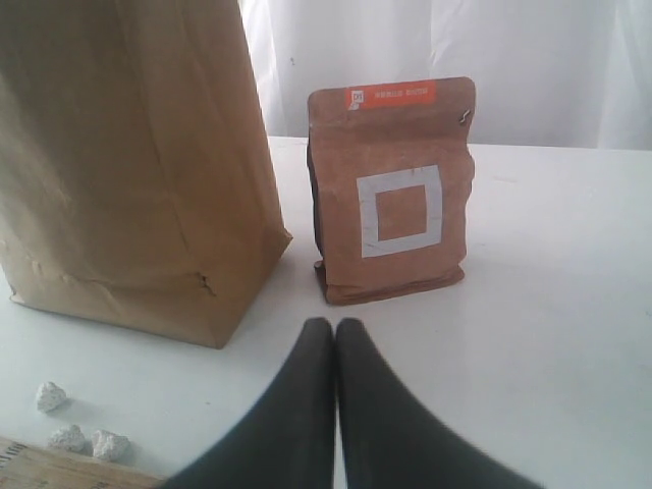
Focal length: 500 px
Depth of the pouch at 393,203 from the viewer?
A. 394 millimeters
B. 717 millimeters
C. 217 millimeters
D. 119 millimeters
A

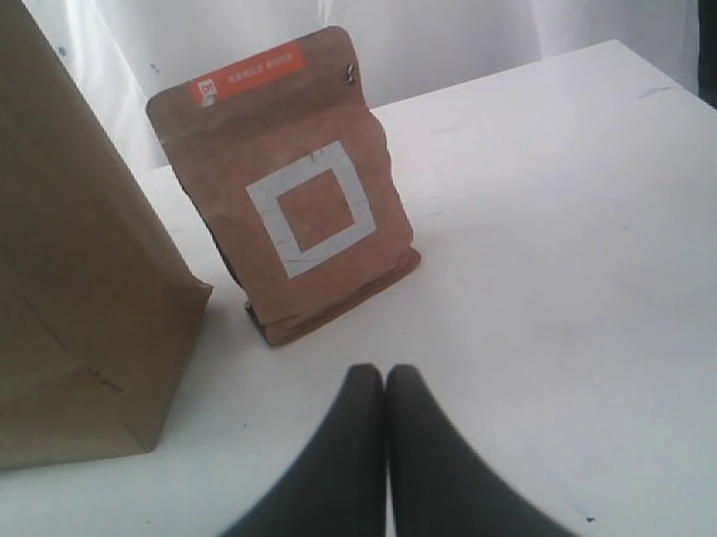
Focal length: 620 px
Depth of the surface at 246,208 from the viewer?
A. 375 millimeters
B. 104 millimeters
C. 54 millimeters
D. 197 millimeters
A

